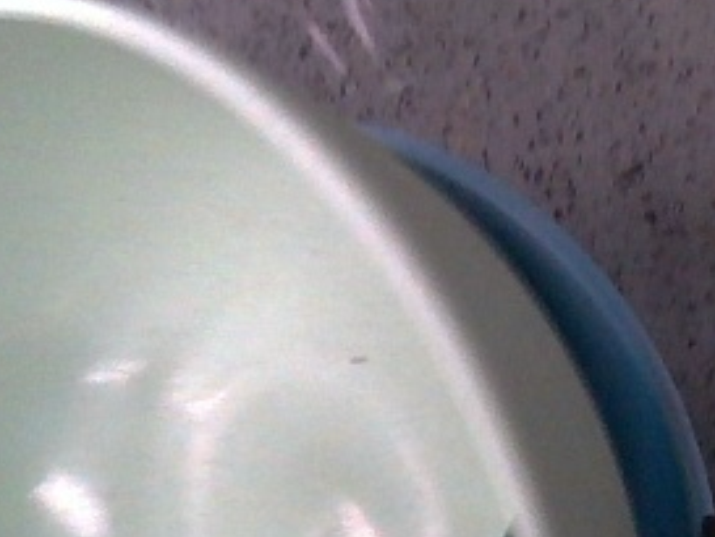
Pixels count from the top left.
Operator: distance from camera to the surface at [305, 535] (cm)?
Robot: 15.9 centimeters.
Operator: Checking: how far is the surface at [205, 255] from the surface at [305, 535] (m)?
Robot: 0.045 meters.
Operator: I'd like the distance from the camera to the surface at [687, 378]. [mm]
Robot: 190 millimeters.
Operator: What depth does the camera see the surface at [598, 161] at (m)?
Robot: 0.212 meters.
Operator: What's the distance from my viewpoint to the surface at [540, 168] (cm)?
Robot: 21.6 centimeters.
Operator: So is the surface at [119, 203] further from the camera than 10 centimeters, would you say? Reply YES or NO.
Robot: YES.
